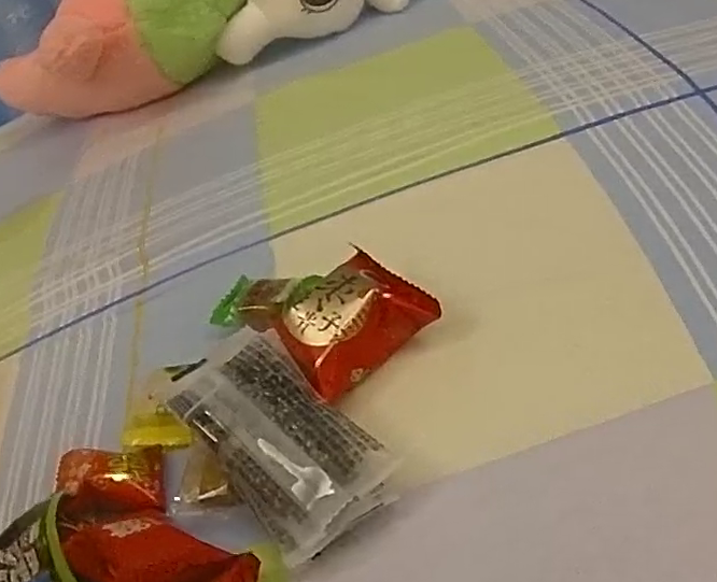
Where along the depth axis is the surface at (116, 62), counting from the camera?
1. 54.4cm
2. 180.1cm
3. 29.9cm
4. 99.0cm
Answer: 1. 54.4cm
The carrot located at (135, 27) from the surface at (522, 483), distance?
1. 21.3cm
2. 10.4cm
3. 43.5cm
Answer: 3. 43.5cm
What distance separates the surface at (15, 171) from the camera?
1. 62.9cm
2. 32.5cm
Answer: 1. 62.9cm
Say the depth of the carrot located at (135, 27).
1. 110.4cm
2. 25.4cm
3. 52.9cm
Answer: 3. 52.9cm
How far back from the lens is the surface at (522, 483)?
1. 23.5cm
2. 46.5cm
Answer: 1. 23.5cm
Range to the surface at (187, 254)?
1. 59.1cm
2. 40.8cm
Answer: 2. 40.8cm
